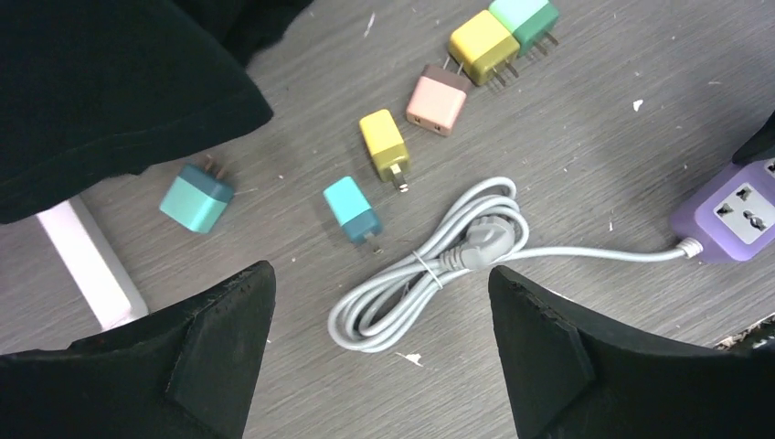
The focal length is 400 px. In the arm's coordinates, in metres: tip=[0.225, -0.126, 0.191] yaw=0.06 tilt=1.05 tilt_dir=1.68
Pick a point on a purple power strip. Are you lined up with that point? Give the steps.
Purple power strip: at (725, 217)
Where the gripper would land if it went straight down: (400, 281)
Error right in the image ≈ 0.235 m
Error up in the image ≈ 0.044 m
Image right, in the arm's axes = (cos(yaw), sin(yaw)) = (cos(0.06), sin(0.06)) = (0.998, 0.060)
Image up, in the arm's axes = (-sin(yaw), cos(yaw)) = (-0.060, 0.998)
Move = error right × image right + error up × image up = 0.235 × (0.998, 0.060) + 0.044 × (-0.060, 0.998) = (0.232, 0.058) m
Goal = tip + move = (0.225, -0.126) + (0.232, 0.058) = (0.457, -0.068) m
Distance to move = √(0.232² + 0.058²) = 0.239 m
Lined up (within 0.02 m)? 0.239 ≥ 0.02, so no
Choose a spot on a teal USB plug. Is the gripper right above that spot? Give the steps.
Teal USB plug: at (359, 223)
Where the gripper would land if it went straight down: (400, 281)
Error right in the image ≈ -0.028 m
Error up in the image ≈ 0.041 m
Image right, in the arm's axes = (cos(yaw), sin(yaw)) = (cos(0.06), sin(0.06)) = (0.998, 0.060)
Image up, in the arm's axes = (-sin(yaw), cos(yaw)) = (-0.060, 0.998)
Move = error right × image right + error up × image up = -0.028 × (0.998, 0.060) + 0.041 × (-0.060, 0.998) = (-0.030, 0.039) m
Goal = tip + move = (0.225, -0.126) + (-0.030, 0.039) = (0.195, -0.087) m
Distance to move = √((-0.030)² + 0.039²) = 0.049 m
Lined up (within 0.02 m)? 0.049 ≥ 0.02, so no
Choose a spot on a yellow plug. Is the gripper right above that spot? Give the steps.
Yellow plug: at (388, 153)
Where the gripper would land if it went straight down: (400, 281)
Error right in the image ≈ -0.006 m
Error up in the image ≈ 0.094 m
Image right, in the arm's axes = (cos(yaw), sin(yaw)) = (cos(0.06), sin(0.06)) = (0.998, 0.060)
Image up, in the arm's axes = (-sin(yaw), cos(yaw)) = (-0.060, 0.998)
Move = error right × image right + error up × image up = -0.006 × (0.998, 0.060) + 0.094 × (-0.060, 0.998) = (-0.012, 0.093) m
Goal = tip + move = (0.225, -0.126) + (-0.012, 0.093) = (0.213, -0.033) m
Distance to move = √((-0.012)² + 0.093²) = 0.094 m
Lined up (within 0.02 m)? 0.094 ≥ 0.02, so no
